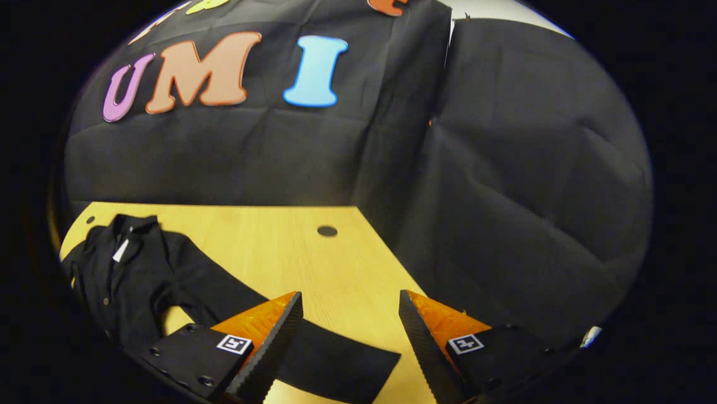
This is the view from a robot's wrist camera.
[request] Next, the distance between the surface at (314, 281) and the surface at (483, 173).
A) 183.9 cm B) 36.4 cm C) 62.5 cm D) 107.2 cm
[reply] C) 62.5 cm
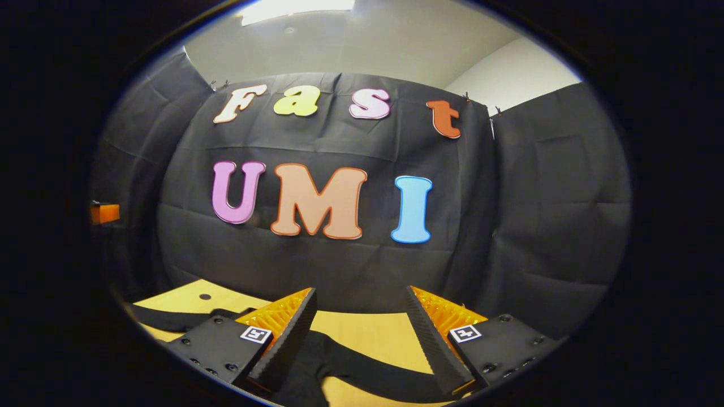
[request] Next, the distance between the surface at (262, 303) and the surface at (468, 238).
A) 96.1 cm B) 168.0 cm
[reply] A) 96.1 cm
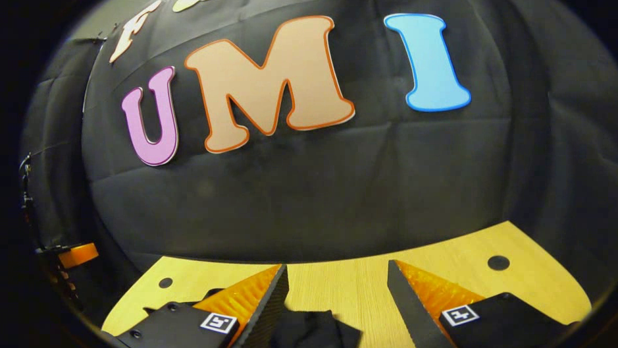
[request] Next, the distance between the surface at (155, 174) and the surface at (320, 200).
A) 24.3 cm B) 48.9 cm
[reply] B) 48.9 cm
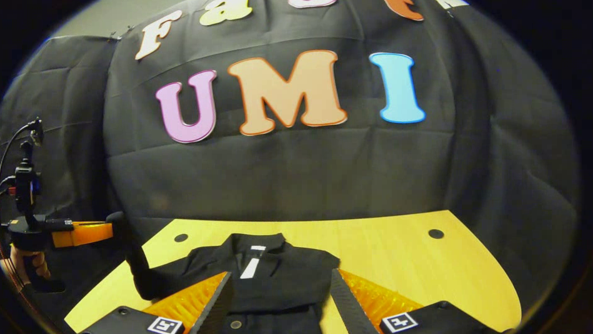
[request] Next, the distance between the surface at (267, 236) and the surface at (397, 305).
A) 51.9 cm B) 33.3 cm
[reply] A) 51.9 cm
